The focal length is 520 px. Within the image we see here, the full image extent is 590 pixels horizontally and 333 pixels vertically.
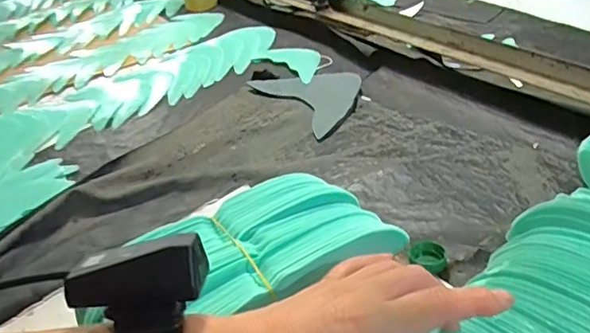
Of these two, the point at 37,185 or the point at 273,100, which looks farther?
the point at 273,100

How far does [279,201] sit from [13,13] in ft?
3.420

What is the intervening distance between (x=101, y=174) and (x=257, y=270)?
27.7 centimetres

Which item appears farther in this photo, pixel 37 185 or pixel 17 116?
pixel 17 116

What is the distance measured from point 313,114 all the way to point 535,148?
26.0 centimetres

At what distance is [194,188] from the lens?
1.879 ft

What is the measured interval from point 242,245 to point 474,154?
0.942 feet

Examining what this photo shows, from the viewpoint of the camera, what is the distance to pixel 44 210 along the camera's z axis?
0.546m

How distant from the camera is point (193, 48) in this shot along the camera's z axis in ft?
2.785

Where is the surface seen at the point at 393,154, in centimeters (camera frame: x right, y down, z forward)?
(10.9, -1.3, 56.8)

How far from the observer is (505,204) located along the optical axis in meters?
0.487

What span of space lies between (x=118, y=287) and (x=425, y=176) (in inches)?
13.61

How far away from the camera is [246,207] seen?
0.444 m

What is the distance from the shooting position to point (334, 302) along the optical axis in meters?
0.297

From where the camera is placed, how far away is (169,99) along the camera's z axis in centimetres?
74.4

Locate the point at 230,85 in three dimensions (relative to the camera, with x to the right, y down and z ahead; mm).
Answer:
(-90, -114, 740)

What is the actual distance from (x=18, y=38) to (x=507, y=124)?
2.943 ft

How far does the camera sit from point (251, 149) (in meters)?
0.619

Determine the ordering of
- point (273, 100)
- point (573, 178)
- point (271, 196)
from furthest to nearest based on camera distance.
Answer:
1. point (273, 100)
2. point (573, 178)
3. point (271, 196)

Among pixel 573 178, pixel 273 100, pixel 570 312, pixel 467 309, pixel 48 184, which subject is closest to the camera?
pixel 467 309

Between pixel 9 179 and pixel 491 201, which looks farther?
pixel 9 179

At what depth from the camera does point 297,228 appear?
1.377 feet

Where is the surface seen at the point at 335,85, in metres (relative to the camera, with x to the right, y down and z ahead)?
(0.055, -0.107, 0.686)
